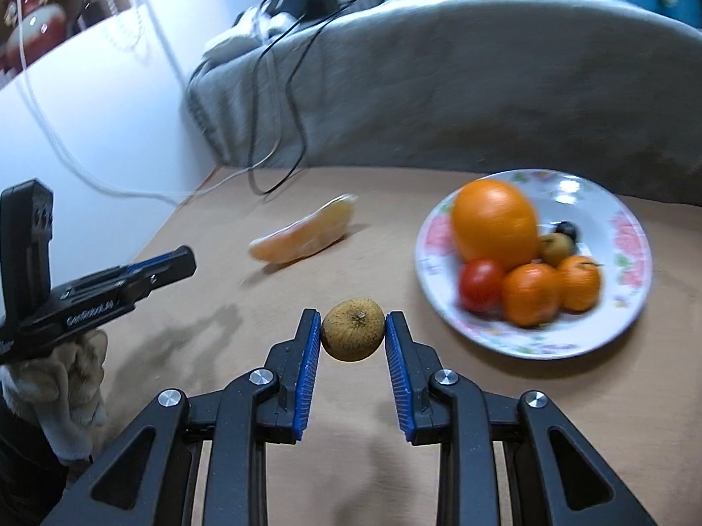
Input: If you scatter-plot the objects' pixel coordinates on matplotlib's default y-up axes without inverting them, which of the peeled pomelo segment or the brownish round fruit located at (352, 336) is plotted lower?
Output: The peeled pomelo segment
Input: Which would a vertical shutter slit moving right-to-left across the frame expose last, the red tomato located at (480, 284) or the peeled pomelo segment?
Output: The peeled pomelo segment
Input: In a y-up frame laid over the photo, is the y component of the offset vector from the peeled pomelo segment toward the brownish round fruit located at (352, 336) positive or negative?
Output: Negative
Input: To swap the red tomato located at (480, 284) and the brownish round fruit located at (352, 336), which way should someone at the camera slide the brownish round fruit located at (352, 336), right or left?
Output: Right
